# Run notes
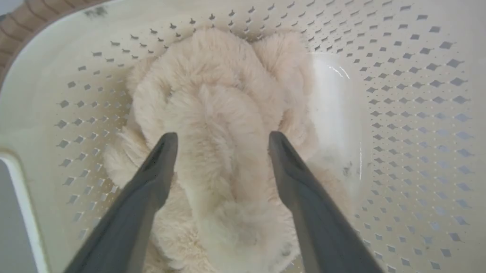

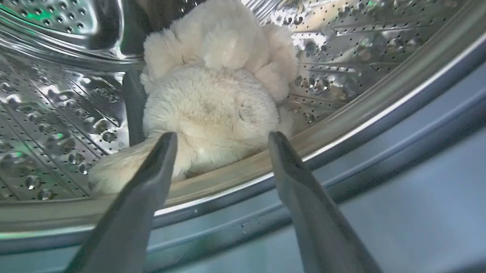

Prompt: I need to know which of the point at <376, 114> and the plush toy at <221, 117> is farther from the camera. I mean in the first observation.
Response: the point at <376, 114>

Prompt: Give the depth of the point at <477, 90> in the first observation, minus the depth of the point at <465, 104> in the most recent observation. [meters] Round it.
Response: 0.03 meters

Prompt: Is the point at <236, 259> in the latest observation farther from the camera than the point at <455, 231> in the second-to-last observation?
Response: nope

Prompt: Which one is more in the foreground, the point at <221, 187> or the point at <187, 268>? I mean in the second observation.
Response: the point at <187, 268>

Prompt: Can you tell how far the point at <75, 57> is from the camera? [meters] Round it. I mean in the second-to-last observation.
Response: approx. 0.13 meters

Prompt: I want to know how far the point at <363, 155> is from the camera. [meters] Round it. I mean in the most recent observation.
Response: approx. 0.14 meters

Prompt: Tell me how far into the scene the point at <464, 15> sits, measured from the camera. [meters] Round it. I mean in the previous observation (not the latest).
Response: approx. 0.13 meters

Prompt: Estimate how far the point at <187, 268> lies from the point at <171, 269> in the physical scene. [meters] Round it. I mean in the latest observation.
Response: approx. 0.01 meters

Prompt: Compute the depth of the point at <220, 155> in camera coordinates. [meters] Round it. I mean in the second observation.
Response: approx. 0.18 meters

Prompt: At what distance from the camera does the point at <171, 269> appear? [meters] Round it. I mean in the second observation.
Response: approx. 0.13 meters

